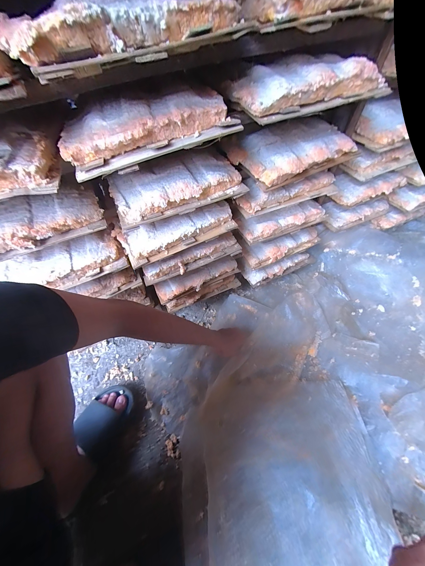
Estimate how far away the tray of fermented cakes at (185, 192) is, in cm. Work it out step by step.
Edges: (115, 205), (234, 167)
Physical size ≈ 22.2 cm
Size in pixels = √((234 - 115)² + (205 - 167)²) = 125 px
Focal length ≈ 210 px
Distance from the camera = focal length · physical size / size in pixels = 210 · 22.2 / 125 = 37.3 cm
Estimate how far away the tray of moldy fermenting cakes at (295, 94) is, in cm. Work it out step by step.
Edges: (231, 102), (376, 64)
Physical size ≈ 22.6 cm
Size in pixels = √((376 - 231)² + (102 - 64)²) = 150 px
Distance from the camera = focal length · physical size / size in pixels = 210 · 22.6 / 150 = 31.6 cm
